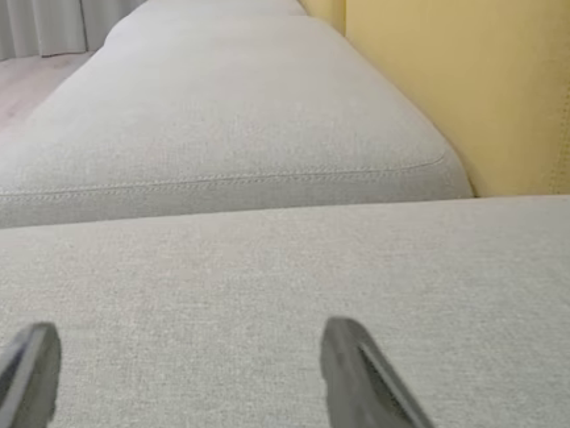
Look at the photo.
farther from viewpoint the point at (436, 370) vs the point at (521, 136): point at (521, 136)
measured depth of the point at (435, 4) (mm): 914
distance camera to the point at (238, 350) (mm): 294
the point at (190, 34) or the point at (277, 129) farther away: point at (190, 34)
